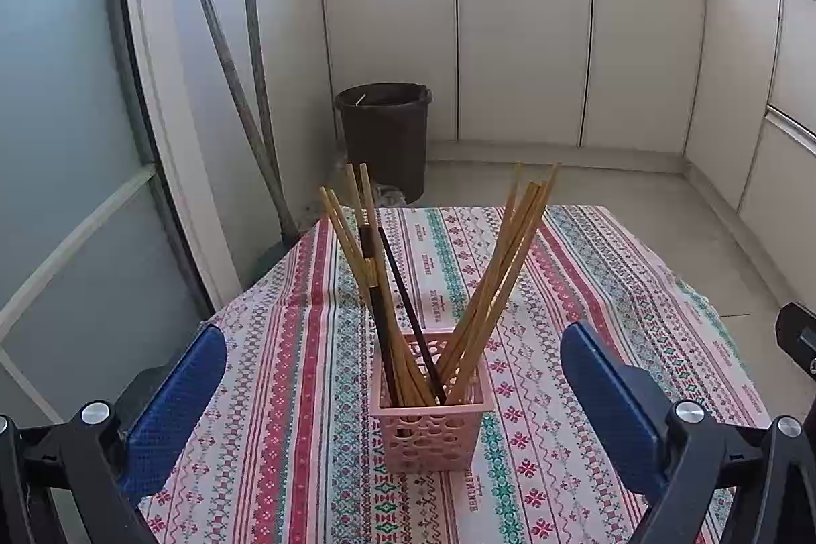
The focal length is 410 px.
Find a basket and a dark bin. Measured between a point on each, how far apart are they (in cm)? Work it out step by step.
Basket: pixel (423, 438), depth ≈ 25.2 cm
Dark bin: pixel (382, 123), depth ≈ 99.8 cm
Gap in the image plane ≈ 37.4 cm
Depth gap = 99.8 - 25.2 = 74.6 cm
Total distance = √(gap in the image plane² + depth gap²) = √(37.4² + 74.6²) = 83.5 cm
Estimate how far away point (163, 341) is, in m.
0.398
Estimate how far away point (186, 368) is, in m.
0.083
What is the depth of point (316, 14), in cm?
108.9
